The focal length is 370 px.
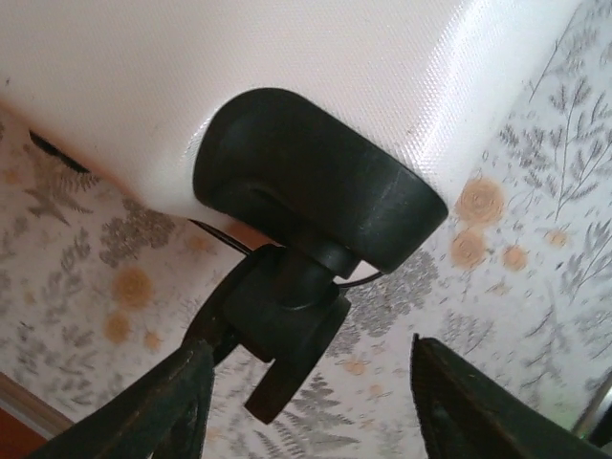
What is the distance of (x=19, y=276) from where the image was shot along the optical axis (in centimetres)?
36.9

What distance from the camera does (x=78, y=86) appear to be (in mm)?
112

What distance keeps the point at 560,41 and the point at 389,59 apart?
0.299 meters

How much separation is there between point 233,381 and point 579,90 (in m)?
0.389

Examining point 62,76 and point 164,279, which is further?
point 164,279

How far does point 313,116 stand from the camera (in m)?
0.103

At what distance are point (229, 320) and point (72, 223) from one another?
0.318 meters

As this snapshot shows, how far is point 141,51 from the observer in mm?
110

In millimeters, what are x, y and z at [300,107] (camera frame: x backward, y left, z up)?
(-103, 2, 33)

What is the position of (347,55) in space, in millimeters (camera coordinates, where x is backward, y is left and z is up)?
(-101, -11, 47)

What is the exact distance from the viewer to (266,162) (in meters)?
0.107

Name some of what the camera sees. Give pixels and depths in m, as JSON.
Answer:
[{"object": "black wheel housing", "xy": [316, 182], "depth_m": 0.104}, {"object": "webcam", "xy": [287, 321], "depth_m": 0.121}]

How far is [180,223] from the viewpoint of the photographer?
0.348m

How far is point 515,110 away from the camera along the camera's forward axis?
0.309 meters

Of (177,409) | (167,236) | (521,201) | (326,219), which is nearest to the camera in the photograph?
(177,409)

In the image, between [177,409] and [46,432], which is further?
[46,432]

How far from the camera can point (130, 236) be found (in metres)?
0.354

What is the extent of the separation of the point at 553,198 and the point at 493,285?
87 mm
